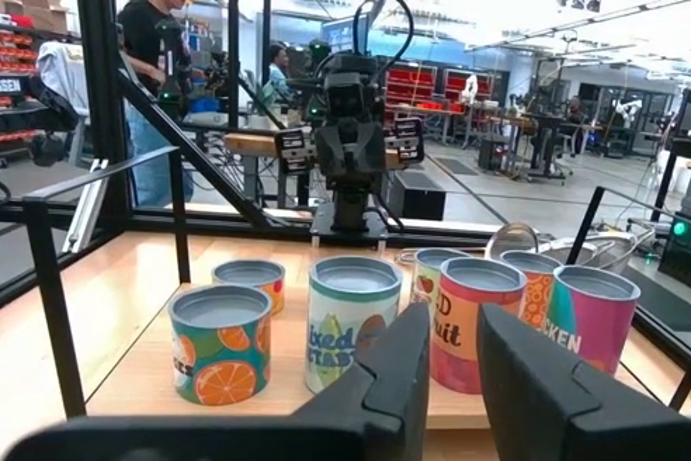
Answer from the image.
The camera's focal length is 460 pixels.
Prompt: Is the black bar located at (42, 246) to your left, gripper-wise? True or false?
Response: true

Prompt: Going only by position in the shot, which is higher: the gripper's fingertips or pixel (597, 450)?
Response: the gripper's fingertips

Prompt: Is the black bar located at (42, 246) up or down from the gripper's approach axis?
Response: down

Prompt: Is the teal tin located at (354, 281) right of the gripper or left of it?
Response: left

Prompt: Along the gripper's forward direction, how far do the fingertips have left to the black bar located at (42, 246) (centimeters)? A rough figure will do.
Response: 12 cm

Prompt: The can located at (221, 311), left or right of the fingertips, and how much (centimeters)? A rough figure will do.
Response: 14 cm left

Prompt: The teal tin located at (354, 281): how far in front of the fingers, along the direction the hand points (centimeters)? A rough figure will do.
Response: 19 cm

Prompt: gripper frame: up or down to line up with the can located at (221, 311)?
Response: down

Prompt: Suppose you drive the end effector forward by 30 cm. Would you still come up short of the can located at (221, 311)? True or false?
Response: false

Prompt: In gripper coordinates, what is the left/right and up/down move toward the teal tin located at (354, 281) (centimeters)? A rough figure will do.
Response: 5 cm left and 7 cm down

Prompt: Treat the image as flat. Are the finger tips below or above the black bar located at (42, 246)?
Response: below

